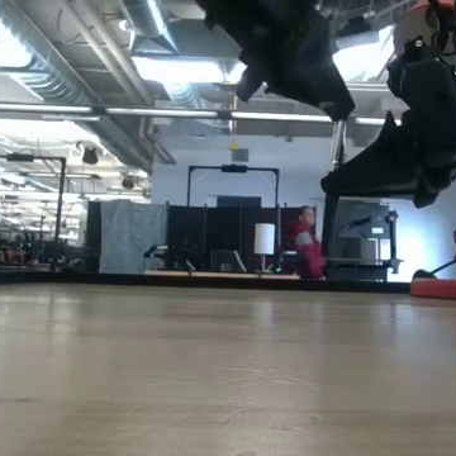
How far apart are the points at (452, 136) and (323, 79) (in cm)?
14.1
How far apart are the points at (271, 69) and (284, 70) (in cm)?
3.8
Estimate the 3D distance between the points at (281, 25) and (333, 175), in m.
0.122
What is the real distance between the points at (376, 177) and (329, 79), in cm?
9.7
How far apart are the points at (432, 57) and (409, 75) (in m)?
0.070
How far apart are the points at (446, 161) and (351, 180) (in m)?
0.082
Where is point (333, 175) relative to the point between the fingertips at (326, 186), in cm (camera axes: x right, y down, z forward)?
0.5, -0.8, -1.2
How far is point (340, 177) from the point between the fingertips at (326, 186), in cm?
1.9
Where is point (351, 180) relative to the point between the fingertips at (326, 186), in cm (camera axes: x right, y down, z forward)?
1.8, -0.3, -2.1
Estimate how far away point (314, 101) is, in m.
0.369
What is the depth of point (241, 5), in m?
0.324
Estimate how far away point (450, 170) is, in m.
0.315
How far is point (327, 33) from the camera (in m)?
0.340
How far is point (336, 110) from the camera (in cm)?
37.3
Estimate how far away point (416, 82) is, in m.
0.256
